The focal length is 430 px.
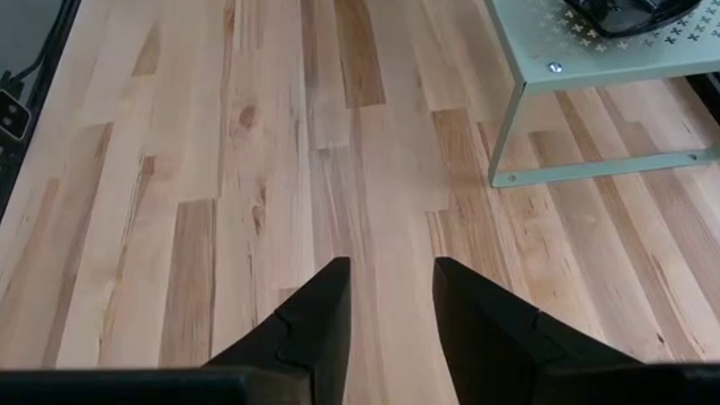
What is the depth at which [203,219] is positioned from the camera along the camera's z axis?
40.5cm

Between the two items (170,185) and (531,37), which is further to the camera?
(170,185)

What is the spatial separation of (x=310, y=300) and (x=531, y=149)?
1.278 feet

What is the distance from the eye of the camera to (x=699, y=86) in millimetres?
441

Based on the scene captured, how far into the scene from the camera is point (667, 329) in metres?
0.33

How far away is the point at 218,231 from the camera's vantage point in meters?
0.40

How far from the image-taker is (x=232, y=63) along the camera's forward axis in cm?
51.0

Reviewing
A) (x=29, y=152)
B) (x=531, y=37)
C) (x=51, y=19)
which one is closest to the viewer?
(x=531, y=37)

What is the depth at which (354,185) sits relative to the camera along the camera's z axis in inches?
16.29

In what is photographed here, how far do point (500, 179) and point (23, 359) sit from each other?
437 millimetres

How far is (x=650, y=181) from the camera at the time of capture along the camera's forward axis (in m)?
0.39

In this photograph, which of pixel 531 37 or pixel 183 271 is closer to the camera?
pixel 531 37

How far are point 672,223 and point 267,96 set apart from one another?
41.3 cm

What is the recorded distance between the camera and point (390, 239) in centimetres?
38.3

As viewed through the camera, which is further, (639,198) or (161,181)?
(161,181)

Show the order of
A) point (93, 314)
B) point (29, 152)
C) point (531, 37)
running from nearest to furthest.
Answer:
point (531, 37) → point (93, 314) → point (29, 152)

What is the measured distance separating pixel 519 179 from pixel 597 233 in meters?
0.08

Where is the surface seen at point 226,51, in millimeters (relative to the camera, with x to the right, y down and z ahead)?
(-163, -184, 521)

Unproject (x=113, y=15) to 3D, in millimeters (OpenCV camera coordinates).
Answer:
(-334, -253, 575)

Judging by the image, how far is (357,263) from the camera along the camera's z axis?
0.37m

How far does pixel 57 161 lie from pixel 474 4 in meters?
0.51

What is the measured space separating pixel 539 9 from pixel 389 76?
0.629 ft

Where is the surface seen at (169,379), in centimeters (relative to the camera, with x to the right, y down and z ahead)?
(-1.6, 1.4, 3.5)
